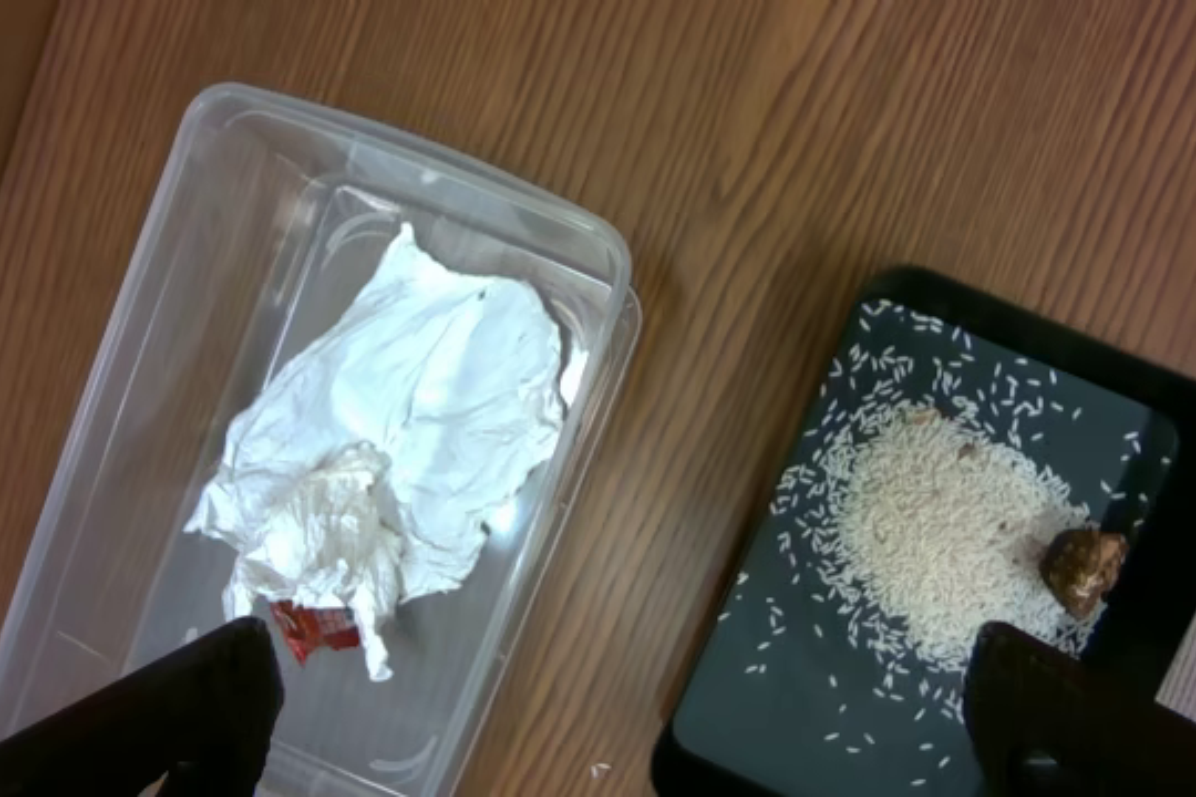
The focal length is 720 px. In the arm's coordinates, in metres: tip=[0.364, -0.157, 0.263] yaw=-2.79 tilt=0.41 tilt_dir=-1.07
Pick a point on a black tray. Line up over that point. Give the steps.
Black tray: at (745, 744)
Where the gripper would land: (657, 452)
Gap right in the image ~ 0.046 m
Gap up in the image ~ -0.148 m
Image right, in the arm's axes = (cos(yaw), sin(yaw)) = (cos(-2.79), sin(-2.79)) = (-0.939, -0.344)
Image up, in the arm's axes = (-sin(yaw), cos(yaw)) = (0.344, -0.939)
Move = gap right * image right + gap up * image up = 0.046 * (-0.939, -0.344) + (-0.148) * (0.344, -0.939) = (-0.094, 0.123) m
Target = tip + move = (0.364, -0.157) + (-0.094, 0.123) = (0.270, -0.034) m
Length of the move = sqrt((-0.094)**2 + 0.123**2) = 0.155 m
Lined up before the move (within 0.02 m)? 0.155 >= 0.02, so no
